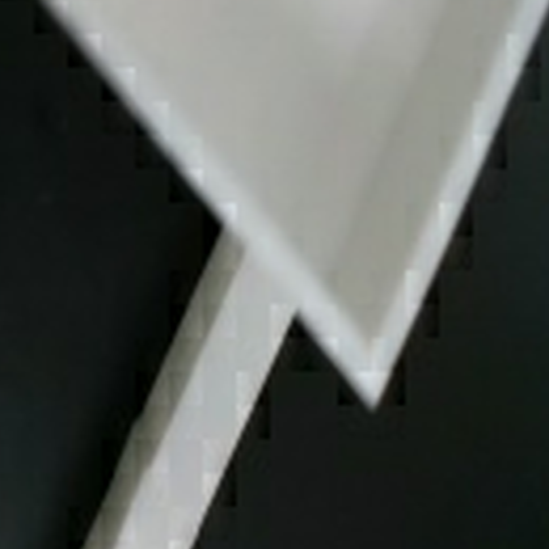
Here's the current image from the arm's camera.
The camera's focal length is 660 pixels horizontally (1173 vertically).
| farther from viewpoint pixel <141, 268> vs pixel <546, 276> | pixel <546, 276> |
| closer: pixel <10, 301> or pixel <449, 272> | pixel <10, 301> |
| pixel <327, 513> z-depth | 259 mm |
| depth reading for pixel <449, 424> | 270 mm |
